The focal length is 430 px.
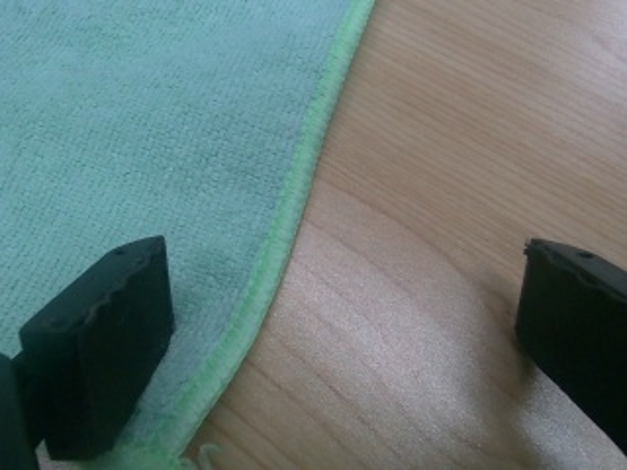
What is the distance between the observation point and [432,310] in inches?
4.06

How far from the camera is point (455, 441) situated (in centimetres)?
9.2

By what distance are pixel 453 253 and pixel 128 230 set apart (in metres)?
0.081

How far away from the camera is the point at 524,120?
12.7 centimetres

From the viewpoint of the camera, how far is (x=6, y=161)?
11.8 cm

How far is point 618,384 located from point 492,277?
0.141ft

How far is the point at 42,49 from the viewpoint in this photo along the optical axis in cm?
13.5

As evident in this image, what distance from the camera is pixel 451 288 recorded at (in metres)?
0.105

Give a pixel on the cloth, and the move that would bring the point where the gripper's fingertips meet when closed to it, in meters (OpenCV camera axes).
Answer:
(77, 126), offset (-0.077, -0.038, 0.011)

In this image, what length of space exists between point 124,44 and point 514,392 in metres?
0.151

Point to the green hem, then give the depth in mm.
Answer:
(285,235), 111 mm

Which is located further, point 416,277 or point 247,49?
point 247,49

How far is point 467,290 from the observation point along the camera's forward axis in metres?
0.105

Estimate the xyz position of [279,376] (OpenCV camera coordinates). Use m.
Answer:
(-0.008, 0.032, 0.097)

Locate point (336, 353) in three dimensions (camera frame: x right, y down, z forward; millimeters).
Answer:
(5, 27, 99)

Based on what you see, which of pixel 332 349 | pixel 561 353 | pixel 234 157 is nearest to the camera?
pixel 561 353

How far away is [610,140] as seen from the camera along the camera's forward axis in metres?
0.125

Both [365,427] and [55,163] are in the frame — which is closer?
[365,427]

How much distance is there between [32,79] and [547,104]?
16.0cm
